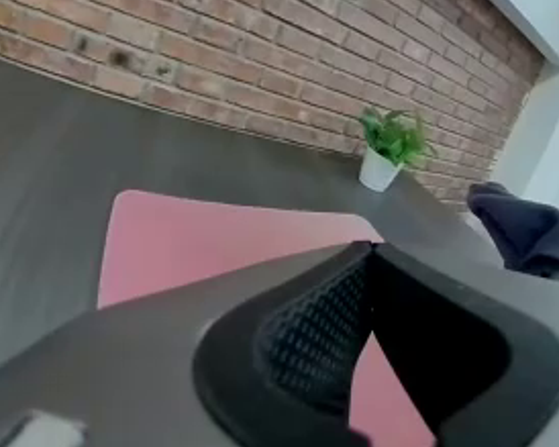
So how far away from us is the spot at pixel (251, 125) in this picture?
[A] 1.25 meters
[B] 0.77 meters
[C] 3.28 meters
[D] 2.02 meters

B

Find the distance between the spot at pixel (84, 164) and the camera.
[A] 0.69 meters
[B] 1.06 meters
[C] 0.45 meters

C

please estimate depth for the spot at pixel (137, 39)
[A] 0.88 meters
[B] 0.58 meters

B

